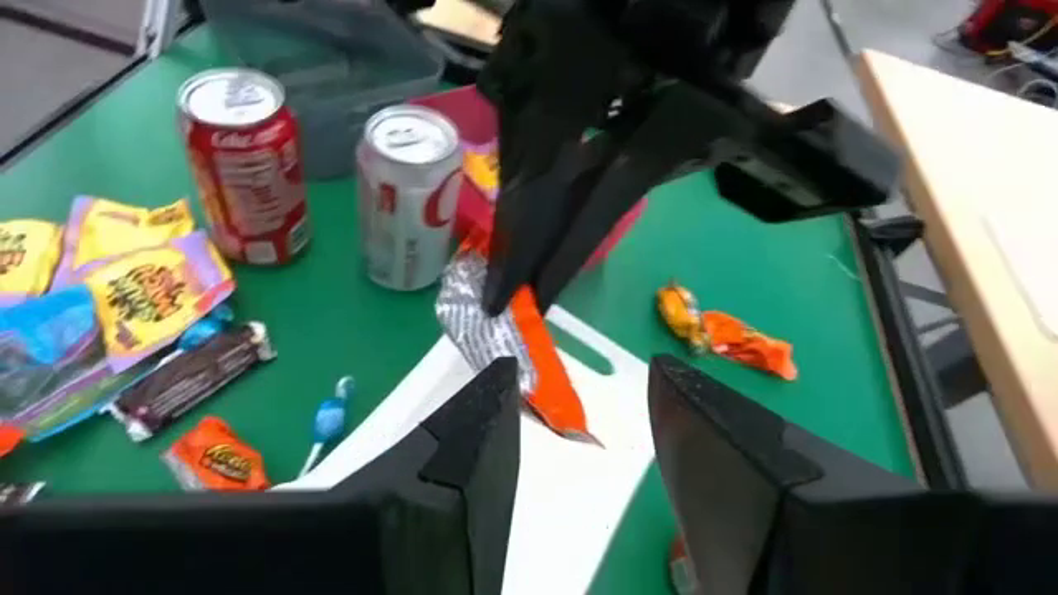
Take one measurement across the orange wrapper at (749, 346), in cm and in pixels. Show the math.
True size ≈ 8.2 cm
Edge pixels: (703, 324), (796, 368)
Apparent size = √((796 - 703)² + (368 - 324)²) = 103 px
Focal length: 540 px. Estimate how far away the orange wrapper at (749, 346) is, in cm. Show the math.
Distance = focal length × true size / apparent size = 540 × 8.2 / 103 = 43.0 cm
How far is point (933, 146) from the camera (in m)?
0.717
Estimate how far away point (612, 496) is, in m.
0.261
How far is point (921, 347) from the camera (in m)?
0.474
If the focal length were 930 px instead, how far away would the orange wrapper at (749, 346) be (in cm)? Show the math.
Distance = focal length × true size / apparent size = 930 × 8.2 / 103 = 74.0 cm
